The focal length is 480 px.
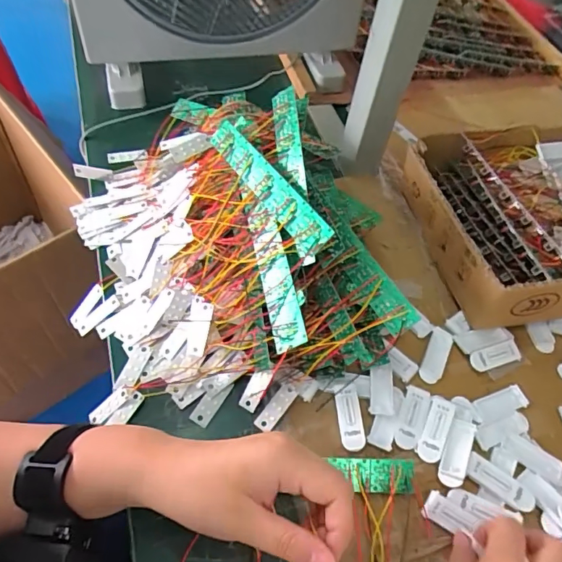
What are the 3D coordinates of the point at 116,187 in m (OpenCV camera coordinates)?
(-0.191, -0.108, 0.554)

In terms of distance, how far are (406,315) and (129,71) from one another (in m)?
0.510

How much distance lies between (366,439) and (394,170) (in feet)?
1.184

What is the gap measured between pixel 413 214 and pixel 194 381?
0.328 meters

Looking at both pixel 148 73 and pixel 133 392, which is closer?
pixel 133 392

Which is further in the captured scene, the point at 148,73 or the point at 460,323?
the point at 148,73

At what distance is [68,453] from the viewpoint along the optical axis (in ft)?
1.027

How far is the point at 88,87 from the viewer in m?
0.646

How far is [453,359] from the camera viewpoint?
1.498 ft

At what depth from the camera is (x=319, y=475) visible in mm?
275

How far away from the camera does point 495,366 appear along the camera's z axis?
0.456 m

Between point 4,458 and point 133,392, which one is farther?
point 133,392

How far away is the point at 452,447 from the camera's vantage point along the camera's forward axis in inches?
15.65

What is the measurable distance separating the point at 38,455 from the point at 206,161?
0.985 ft

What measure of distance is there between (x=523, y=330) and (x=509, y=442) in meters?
0.127

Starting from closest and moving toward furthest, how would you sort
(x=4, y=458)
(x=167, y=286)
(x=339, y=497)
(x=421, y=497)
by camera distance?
(x=339, y=497), (x=4, y=458), (x=421, y=497), (x=167, y=286)

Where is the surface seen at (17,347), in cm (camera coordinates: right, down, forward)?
(-46.7, 11.9, 84.4)

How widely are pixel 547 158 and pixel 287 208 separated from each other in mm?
376

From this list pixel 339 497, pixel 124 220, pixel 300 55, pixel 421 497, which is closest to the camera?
pixel 339 497

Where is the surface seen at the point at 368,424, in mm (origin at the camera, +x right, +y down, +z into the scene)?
(77, 127, 419)

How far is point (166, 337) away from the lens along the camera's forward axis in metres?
0.443

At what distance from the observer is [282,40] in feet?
2.163

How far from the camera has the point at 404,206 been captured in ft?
1.907
